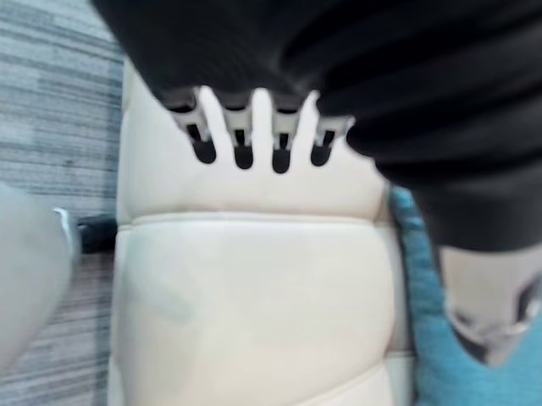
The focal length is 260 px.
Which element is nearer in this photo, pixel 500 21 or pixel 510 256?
pixel 500 21

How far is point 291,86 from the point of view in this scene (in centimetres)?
7.2

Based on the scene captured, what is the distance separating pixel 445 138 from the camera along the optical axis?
4.9 cm

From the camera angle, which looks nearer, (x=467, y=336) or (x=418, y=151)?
(x=418, y=151)

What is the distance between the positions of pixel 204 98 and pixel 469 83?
0.777ft

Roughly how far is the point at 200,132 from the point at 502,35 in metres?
0.114

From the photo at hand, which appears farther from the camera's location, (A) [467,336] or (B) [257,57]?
(A) [467,336]

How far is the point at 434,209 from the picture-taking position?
0.060 meters

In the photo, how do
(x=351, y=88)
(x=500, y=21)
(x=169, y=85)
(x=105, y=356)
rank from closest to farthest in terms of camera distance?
(x=500, y=21)
(x=351, y=88)
(x=169, y=85)
(x=105, y=356)

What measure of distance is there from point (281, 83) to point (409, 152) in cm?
4.0

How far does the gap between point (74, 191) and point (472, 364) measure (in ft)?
2.354

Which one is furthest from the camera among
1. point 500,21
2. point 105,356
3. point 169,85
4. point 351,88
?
point 105,356

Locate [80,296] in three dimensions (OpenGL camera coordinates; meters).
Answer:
(-0.384, -0.166, -0.497)

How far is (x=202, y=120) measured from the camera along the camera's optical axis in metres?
0.119

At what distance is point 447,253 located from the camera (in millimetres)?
66

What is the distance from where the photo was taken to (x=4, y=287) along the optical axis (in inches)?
7.30

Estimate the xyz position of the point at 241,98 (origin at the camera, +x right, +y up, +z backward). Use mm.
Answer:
(-12, 38, -87)

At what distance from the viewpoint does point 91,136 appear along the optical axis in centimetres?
52.3

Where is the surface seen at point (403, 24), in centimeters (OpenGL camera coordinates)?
(2.0, 3.0, -4.1)

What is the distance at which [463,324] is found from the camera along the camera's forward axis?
0.276ft

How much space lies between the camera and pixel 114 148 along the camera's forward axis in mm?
541

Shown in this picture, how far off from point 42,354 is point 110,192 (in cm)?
32.0

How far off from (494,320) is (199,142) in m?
0.138
